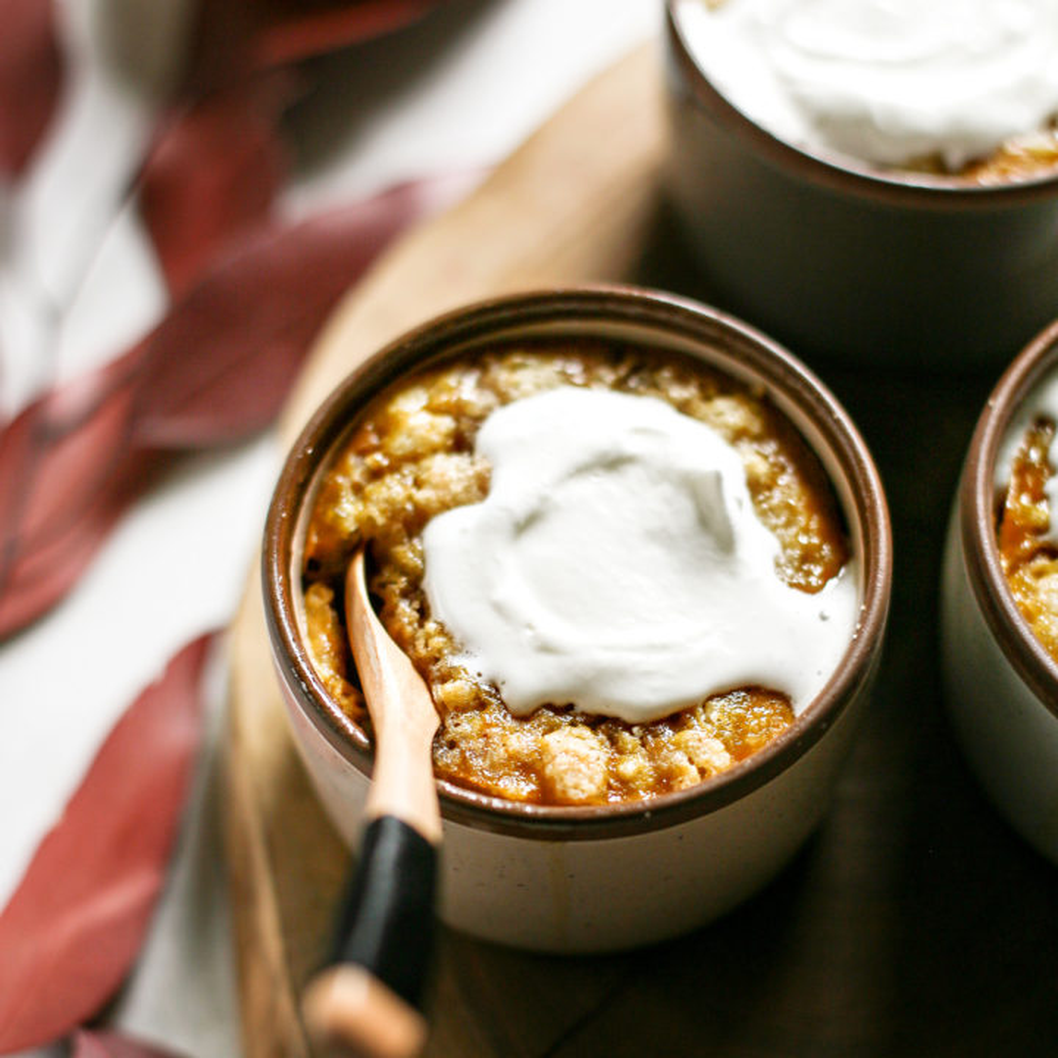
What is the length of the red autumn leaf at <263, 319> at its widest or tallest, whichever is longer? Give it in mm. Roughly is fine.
78
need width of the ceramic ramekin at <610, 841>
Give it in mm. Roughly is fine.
91
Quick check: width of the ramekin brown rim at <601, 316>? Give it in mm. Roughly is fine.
89
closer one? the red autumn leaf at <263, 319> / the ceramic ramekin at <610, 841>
ceramic ramekin
